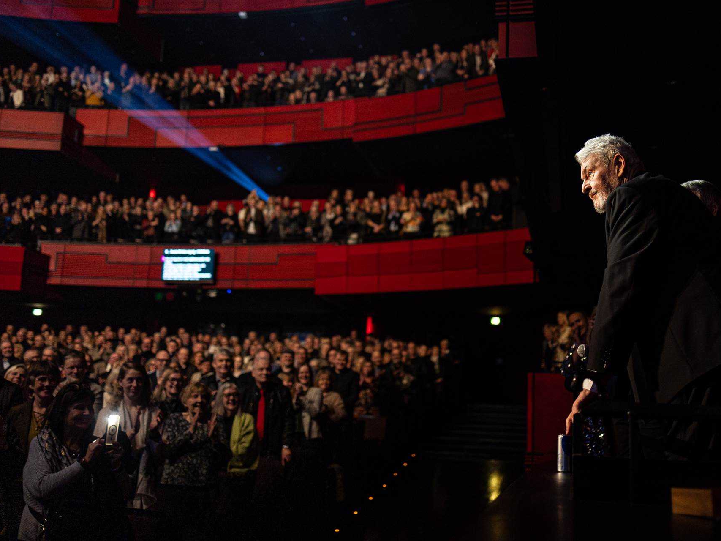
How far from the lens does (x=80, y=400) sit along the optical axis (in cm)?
381

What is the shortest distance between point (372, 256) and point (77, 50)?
1159cm

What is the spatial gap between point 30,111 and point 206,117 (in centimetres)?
449

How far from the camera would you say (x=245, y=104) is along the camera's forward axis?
18.7 m

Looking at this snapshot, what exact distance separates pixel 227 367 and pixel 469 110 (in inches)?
403

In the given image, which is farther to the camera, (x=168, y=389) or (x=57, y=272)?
(x=57, y=272)

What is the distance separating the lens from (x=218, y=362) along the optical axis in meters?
6.26

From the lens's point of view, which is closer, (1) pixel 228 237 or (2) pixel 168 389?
(2) pixel 168 389

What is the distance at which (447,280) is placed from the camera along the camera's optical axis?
14.5 meters

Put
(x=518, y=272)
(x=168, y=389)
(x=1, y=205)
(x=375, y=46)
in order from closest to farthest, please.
1. (x=168, y=389)
2. (x=518, y=272)
3. (x=1, y=205)
4. (x=375, y=46)

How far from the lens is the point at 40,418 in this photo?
14.3 feet

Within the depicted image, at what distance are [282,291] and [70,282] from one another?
17.3ft

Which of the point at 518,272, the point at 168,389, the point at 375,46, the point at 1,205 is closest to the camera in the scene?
the point at 168,389

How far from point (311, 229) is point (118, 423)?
12749 millimetres

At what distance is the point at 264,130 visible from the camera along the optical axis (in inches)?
719

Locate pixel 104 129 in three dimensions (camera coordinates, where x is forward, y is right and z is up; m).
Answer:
(18.97, -6.98, 3.83)

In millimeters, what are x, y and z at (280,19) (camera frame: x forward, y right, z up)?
(19313, -2213, 6960)

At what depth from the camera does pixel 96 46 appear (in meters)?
20.1

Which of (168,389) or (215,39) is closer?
(168,389)

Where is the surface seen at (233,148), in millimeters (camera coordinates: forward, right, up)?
(18517, -3378, 3238)

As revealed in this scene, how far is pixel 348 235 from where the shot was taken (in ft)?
52.4

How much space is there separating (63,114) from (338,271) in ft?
28.1

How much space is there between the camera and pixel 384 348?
37.7 feet
